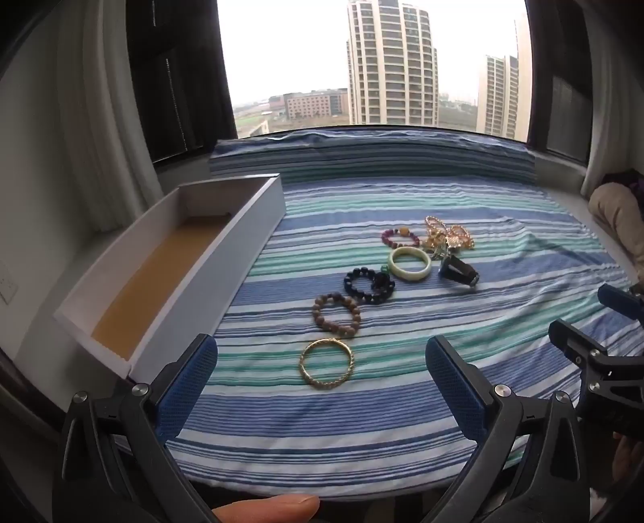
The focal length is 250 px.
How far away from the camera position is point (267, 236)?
50.6 cm

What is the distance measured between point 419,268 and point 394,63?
780mm

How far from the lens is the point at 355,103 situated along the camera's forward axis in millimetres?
752

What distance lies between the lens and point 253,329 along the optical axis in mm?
345

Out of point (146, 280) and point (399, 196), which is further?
point (399, 196)

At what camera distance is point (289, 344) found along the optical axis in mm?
322

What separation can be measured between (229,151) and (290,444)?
81.7 cm

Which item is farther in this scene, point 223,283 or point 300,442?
point 223,283

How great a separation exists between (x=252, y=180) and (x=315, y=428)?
516 mm

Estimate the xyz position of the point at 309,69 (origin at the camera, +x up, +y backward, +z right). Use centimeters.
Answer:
(69.8, -67.4, -3.6)

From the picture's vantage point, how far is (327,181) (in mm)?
719

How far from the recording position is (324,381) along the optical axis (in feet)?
0.910

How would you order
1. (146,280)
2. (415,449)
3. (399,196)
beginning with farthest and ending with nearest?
(399,196)
(146,280)
(415,449)

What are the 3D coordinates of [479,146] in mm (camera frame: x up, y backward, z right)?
(417, -655, 553)

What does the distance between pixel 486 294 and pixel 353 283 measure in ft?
0.759

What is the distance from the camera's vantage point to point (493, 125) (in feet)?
2.389

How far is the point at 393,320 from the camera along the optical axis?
33.5 cm

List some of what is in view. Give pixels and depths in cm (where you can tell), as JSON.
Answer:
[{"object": "empty box", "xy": [258, 209], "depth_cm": 45.5}, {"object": "gold bangle", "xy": [326, 364]}, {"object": "striped cloth", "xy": [362, 423], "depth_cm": 23.2}]
